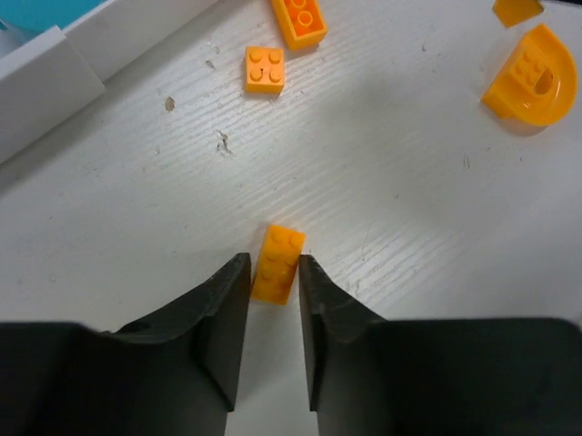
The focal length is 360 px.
For this image, determine the depth of the spot at (284, 301). I need it in cm. Number only.
15.1
Give me the depth of the spot at (133, 81). I need it in cm. Number only.
14.4
Give me the range from the camera to the spot at (221, 87). I need it in cm. Number only.
15.2
What's the range from the camera to the spot at (376, 168)? I need it in cm. Number only.
16.8
Need depth of the spot at (363, 152) from the camera. I need it in cm. Number only.
16.7
